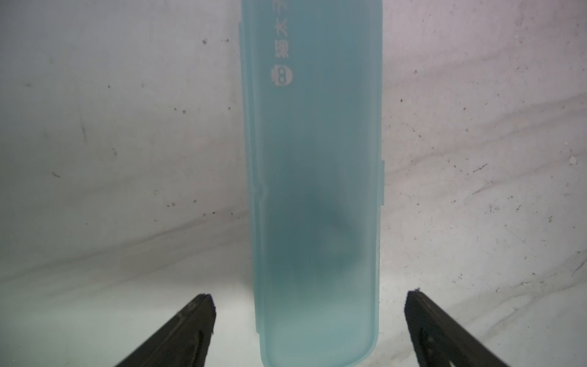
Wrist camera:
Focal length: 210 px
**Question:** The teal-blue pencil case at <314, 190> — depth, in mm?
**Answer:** 125 mm

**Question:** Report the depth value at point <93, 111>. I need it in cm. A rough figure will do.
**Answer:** 10 cm

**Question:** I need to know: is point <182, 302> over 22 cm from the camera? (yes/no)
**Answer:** No

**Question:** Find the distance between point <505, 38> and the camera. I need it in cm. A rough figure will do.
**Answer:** 14 cm

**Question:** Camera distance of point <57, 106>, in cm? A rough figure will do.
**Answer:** 10 cm

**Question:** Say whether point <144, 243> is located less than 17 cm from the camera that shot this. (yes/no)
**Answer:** Yes

